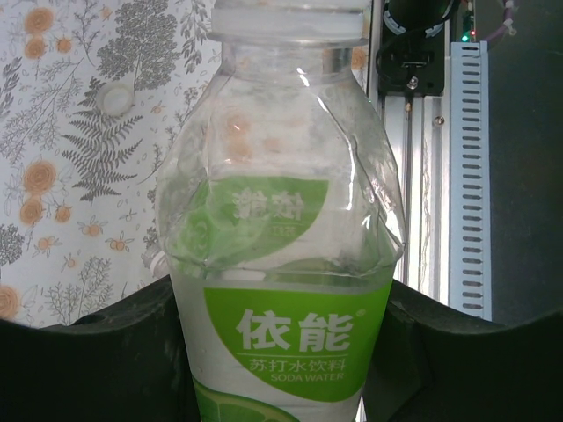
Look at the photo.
Q: If I'm looking through this camera, how far away is point (334, 315)? Tell me briefly.
A: Somewhere near 7.3 cm.
Q: Compute the norm of the vector from the loose cap seen at (114, 97) to the green-label bottle seen at (290, 264). Tell me briefly.
A: That's roughly 42.7 cm.
Q: Given the green-label bottle seen at (290, 264) and the metal rail seen at (422, 176), return the one closer to the camera. Tell me briefly.
A: The green-label bottle is closer to the camera.
Q: Which is nearer to the camera, would you say: point (268, 231) or point (59, 119)? Tell me briefly.
A: Closer: point (268, 231)
Q: Report the depth value at the loose cap seen at (114, 97). Tell me briefly.
A: It's 41.5 cm away.
Q: How far is point (317, 208) from me, looking through this camera? Tell me briefly.
A: Approximately 6.9 cm.
Q: Compute the depth of point (511, 172) in camera coordinates. Tell me briefly.
A: That's 35.8 cm.
